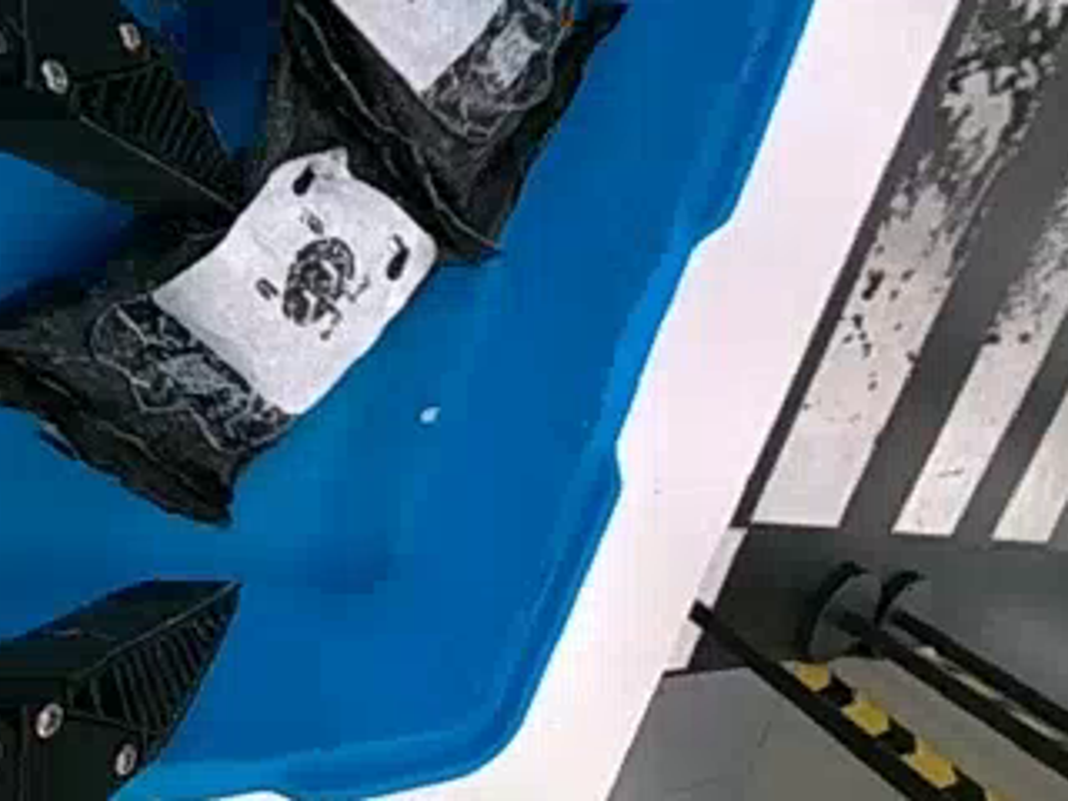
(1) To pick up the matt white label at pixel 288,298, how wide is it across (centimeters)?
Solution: 6.2
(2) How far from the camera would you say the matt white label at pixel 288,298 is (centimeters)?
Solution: 19.3
